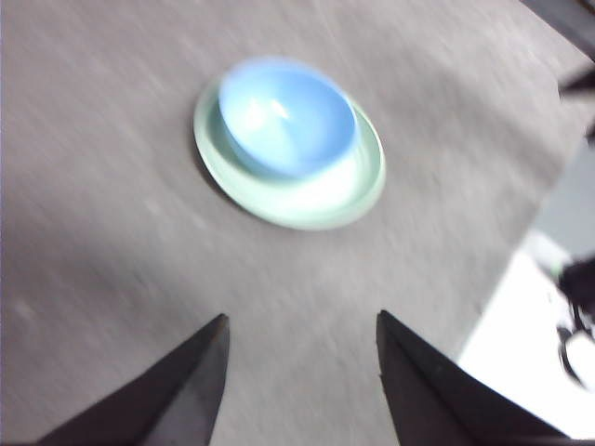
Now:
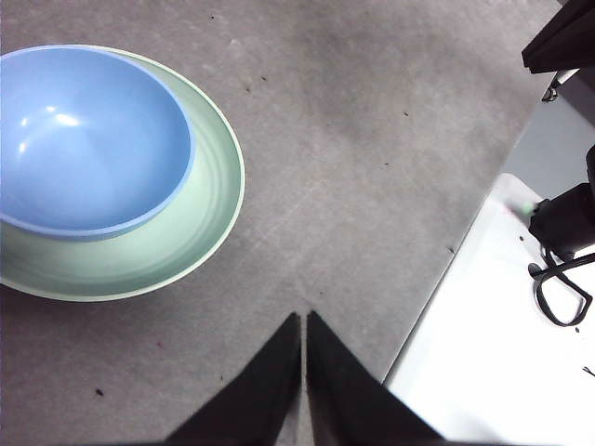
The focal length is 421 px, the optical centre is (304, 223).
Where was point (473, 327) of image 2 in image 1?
[499, 385]
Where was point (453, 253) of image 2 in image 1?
[479, 313]
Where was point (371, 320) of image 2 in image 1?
hidden
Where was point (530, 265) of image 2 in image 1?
[558, 324]
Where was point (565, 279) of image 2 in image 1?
[594, 338]
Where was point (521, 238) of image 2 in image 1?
[549, 299]
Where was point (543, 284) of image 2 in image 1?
[571, 343]
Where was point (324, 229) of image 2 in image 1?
[357, 287]
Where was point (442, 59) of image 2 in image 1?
[471, 123]
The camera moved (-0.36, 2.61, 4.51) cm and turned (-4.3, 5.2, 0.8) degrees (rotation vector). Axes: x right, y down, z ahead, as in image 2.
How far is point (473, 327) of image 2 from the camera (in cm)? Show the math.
Match in image 1: (499, 385)
Lens distortion: small
Corrected for the turn = (499, 385) rotated by (4.3, -5.2, -0.8) degrees = (452, 342)
Parallax in x = 452 − 473 = -21 px
Pixels from centre = 452 − 304 = 148 px
Depth = (focal length × move right − pixels from centre × move ahead) ÷ parallax = (421 × (-0.36) − 148 × 4.51) ÷ (-21) = (-151.56 − 667.48) ÷ (-21) = -819.04 ÷ (-21) = 39.0 cm
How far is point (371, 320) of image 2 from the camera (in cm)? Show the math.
Match in image 1: hidden, so can't triangulate
Estimated depth ≈ 35.2 cm
